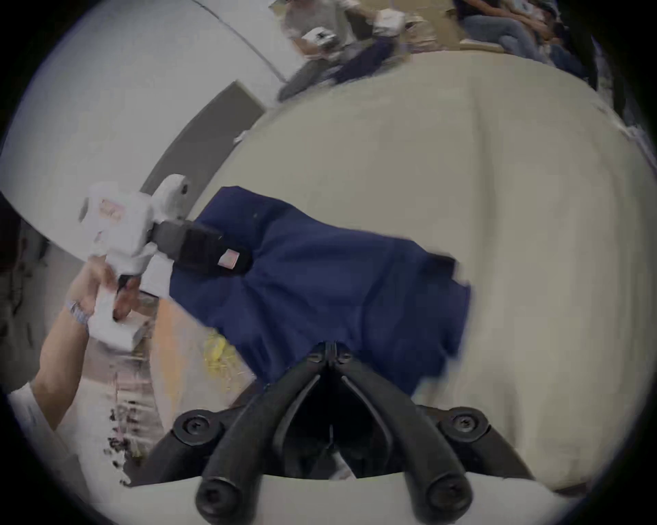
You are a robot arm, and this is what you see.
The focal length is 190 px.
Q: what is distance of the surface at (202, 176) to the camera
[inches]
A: 39.9 inches
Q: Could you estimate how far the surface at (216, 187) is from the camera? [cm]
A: 81.7 centimetres
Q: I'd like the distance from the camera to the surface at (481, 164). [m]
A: 0.181 metres
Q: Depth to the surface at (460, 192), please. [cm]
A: 18.7 centimetres
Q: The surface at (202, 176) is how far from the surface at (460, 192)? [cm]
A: 136.5 centimetres
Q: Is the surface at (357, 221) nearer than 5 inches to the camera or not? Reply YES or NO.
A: NO
